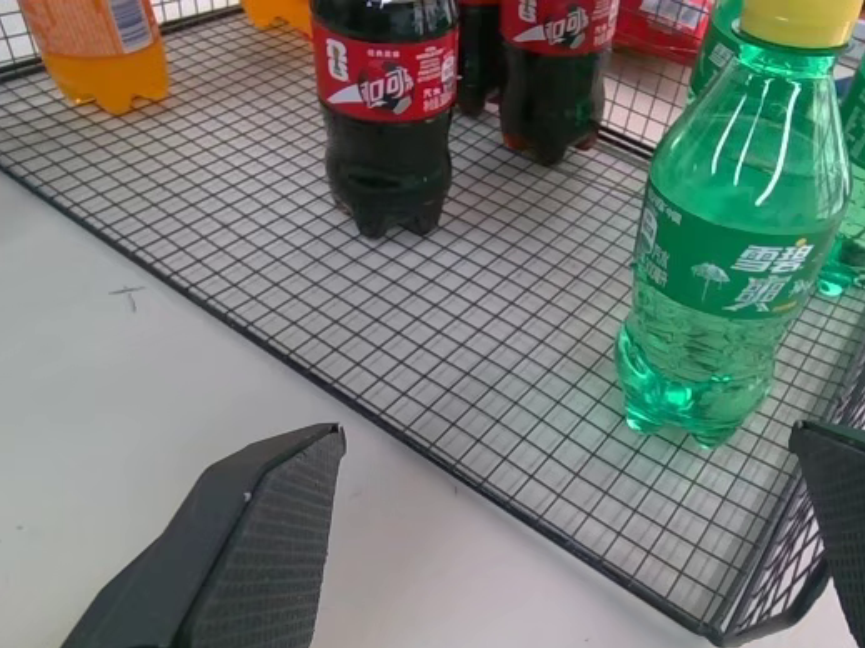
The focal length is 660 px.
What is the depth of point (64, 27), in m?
0.337
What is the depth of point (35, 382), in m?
0.258
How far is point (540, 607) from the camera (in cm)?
22.7
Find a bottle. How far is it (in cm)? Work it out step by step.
Pixel: (739, 250)
Opposite edges: (643, 196), (833, 233)
Span in pixels = sqrt((833 - 643)^2 + (233 - 196)^2) = 194 px
Real span: about 5.8 cm
Distance from the camera = focal length * real span / span in pixels = 660 * 5.8 / 194 = 19.7 cm
